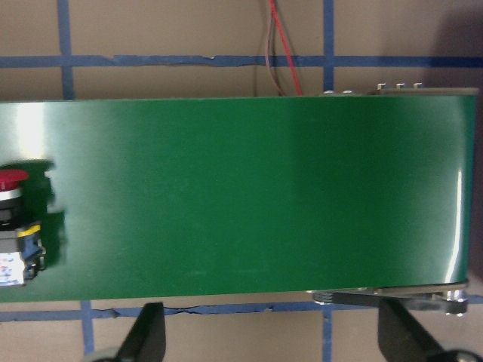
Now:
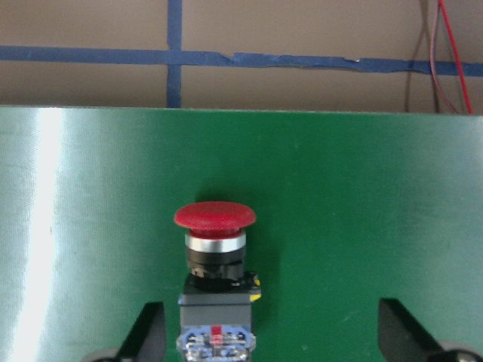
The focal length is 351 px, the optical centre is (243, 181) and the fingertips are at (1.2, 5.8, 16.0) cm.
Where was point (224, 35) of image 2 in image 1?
[105, 42]
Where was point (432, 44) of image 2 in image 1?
[267, 42]
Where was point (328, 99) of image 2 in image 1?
[189, 88]
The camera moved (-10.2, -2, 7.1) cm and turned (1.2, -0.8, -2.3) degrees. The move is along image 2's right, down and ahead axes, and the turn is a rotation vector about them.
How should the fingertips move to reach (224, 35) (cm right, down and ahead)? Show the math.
Match in image 1: (105, 42)
Lens distortion: small
Corrected for the turn = (105, 42) rotated by (-1.2, 0.8, 2.3) degrees = (117, 46)
Disparity in x = 117 - 224 = -107 px
Pixels from centre = 117 - 243 = -126 px
Depth = (focal length * move right - pixels from centre * move ahead) / disparity = (351 * (-10.2) - (-126) * 7.1) / (-107) = (-3580.2 - (-894.6)) / (-107) = -2685.6 / (-107) = 25.1 cm
Right of the camera = (x - centre x) * depth / focal length = (224 - 243) * 25.1 / 351 = -1.4 cm
Down from the camera = (y - centre y) * depth / focal length = (35 - 181) * 25.1 / 351 = -10.4 cm
Offset = (right, down, depth) - fingertips = (-1.4, -10.4, 25.1) - (1.2, 5.8, 16.0) = (-2.6, -16.2, 9.1) cm
Would closing now pinch that exact spot? no
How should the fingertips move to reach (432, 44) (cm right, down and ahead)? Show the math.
Match in image 1: (267, 42)
Lens distortion: small
Corrected for the turn = (267, 42) rotated by (-1.2, 0.8, 2.3) degrees = (277, 51)
Disparity in x = 277 - 432 = -155 px
Pixels from centre = 277 - 243 = 34 px
Depth = (focal length * move right - pixels from centre * move ahead) / disparity = (351 * (-10.2) - 34 * 7.1) / (-155) = (-3580.2 - 241.4) / (-155) = -3821.6 / (-155) = 24.7 cm
Right of the camera = (x - centre x) * depth / focal length = (432 - 243) * 24.7 / 351 = 13.3 cm
Down from the camera = (y - centre y) * depth / focal length = (44 - 181) * 24.7 / 351 = -9.6 cm
Offset = (right, down, depth) - fingertips = (13.3, -9.6, 24.7) - (1.2, 5.8, 16.0) = (12.1, -15.4, 8.7) cm
Would closing now pinch that exact spot? no
